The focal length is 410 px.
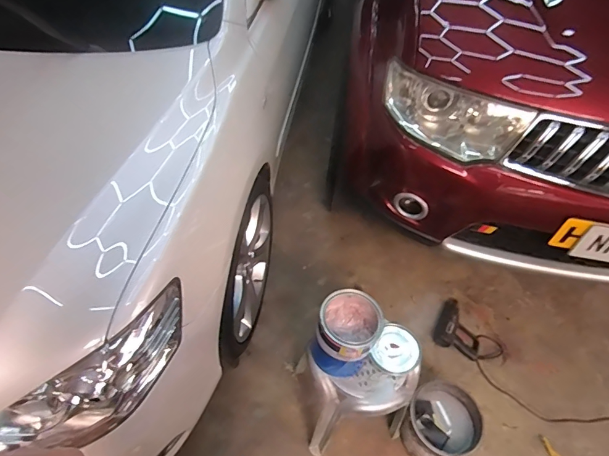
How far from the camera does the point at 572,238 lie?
3.955 ft

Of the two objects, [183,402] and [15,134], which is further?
[15,134]

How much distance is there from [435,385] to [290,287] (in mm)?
735

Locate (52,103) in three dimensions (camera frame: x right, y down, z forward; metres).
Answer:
(-0.788, -0.391, 1.267)

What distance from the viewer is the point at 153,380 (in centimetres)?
93.0

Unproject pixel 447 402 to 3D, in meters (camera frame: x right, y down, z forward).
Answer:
(0.487, 0.596, 1.383)

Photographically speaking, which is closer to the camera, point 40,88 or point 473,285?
point 40,88

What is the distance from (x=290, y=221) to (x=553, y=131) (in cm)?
120.3

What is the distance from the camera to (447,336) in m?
1.72

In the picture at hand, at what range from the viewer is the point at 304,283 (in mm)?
1860

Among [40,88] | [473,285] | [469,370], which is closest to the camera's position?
[40,88]

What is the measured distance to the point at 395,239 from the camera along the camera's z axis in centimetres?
210.6

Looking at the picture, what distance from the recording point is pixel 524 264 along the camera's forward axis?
1404mm

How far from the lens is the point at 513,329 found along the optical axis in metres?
1.84

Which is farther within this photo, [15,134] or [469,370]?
[469,370]

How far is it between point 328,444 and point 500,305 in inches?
40.80

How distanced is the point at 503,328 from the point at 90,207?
1.75 meters

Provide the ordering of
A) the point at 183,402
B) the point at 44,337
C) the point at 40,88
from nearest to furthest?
the point at 44,337 → the point at 183,402 → the point at 40,88

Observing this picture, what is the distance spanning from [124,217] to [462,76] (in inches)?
60.00

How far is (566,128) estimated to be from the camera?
3.642 ft

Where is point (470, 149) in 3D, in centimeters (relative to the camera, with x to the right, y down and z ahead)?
(50.3, -23.8, 123.6)

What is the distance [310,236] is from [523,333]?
1.07 m

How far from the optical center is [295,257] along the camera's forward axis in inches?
75.37
